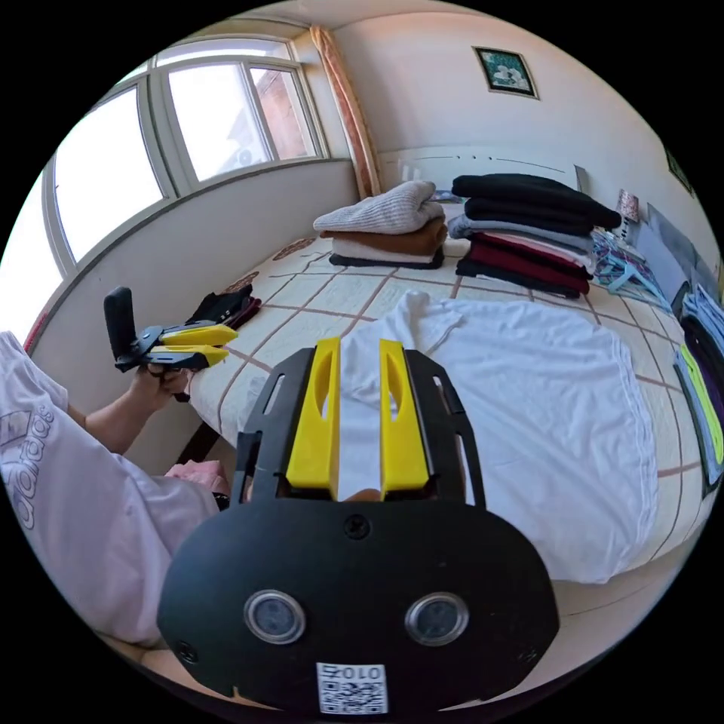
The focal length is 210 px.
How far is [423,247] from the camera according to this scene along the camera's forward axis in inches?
18.60

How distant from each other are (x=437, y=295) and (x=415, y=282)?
8.0cm

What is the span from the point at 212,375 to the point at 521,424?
58.3 centimetres

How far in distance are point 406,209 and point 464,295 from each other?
0.25 metres

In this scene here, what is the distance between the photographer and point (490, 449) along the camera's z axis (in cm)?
20.2

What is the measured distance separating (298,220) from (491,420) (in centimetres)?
147.0

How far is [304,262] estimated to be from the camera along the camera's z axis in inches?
30.38

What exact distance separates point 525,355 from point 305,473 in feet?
1.14

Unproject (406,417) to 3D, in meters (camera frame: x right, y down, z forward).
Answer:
(0.017, 0.018, 0.078)

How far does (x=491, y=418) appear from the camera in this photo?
0.22 m

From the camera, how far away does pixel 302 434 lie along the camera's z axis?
0.07 m

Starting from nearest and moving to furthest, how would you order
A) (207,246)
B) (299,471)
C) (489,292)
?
(299,471) < (489,292) < (207,246)

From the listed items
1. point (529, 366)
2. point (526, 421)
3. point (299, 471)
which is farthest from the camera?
point (529, 366)

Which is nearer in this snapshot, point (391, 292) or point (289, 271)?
point (391, 292)

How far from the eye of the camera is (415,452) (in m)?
0.07

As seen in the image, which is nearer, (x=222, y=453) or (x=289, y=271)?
(x=289, y=271)

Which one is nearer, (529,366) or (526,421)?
(526,421)

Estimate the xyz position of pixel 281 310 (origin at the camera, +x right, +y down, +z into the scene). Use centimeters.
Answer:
(-21.5, -16.0, 53.3)

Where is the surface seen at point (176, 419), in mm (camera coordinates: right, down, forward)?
(-922, 248, 795)

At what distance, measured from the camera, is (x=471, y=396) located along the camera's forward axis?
0.25 meters

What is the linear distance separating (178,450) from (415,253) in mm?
1360

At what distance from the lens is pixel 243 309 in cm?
53.0

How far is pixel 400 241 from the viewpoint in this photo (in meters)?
0.49
